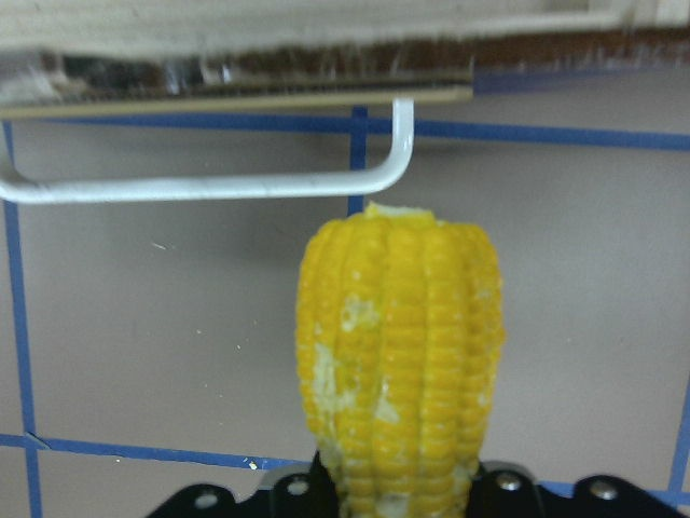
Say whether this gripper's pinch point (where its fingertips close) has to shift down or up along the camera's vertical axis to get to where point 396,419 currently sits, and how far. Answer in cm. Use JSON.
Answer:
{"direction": "up", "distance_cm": 2.3}

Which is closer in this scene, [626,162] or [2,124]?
[626,162]

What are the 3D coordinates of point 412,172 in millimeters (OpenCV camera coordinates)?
(42, -58, 327)

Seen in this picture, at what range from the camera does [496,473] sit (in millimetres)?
117

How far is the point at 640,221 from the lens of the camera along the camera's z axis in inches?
12.67

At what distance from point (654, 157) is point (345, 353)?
0.972 ft

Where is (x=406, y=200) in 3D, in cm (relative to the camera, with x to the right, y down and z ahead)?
(3.9, -4.0, 33.0)

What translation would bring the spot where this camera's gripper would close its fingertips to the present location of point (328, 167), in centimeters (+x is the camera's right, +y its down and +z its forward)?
(-2.5, -11.9, 17.0)

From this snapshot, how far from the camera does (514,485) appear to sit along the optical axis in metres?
0.11

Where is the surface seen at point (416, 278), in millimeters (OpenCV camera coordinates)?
(15, 4, 106)

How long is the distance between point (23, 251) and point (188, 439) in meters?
0.18

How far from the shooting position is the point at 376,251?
109mm

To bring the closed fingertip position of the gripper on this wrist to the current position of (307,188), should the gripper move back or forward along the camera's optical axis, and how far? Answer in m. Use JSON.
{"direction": "forward", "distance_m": 0.034}

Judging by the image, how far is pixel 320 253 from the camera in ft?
0.38

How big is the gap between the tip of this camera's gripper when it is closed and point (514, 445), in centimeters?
23.4

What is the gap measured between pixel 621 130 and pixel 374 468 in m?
0.29

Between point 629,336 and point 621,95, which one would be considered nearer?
point 621,95

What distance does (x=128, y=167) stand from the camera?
34.0 centimetres

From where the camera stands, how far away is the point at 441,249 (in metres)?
0.11

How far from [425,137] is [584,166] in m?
0.10

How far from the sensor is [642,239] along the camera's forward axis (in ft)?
1.06

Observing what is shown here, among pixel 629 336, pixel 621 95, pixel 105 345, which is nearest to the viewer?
pixel 621 95

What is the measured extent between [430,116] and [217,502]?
0.27 m

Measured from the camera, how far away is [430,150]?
32.4 cm

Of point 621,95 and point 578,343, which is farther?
point 578,343

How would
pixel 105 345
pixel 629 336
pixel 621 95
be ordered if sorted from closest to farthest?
1. pixel 621 95
2. pixel 629 336
3. pixel 105 345

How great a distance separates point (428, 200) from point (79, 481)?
34.1 centimetres
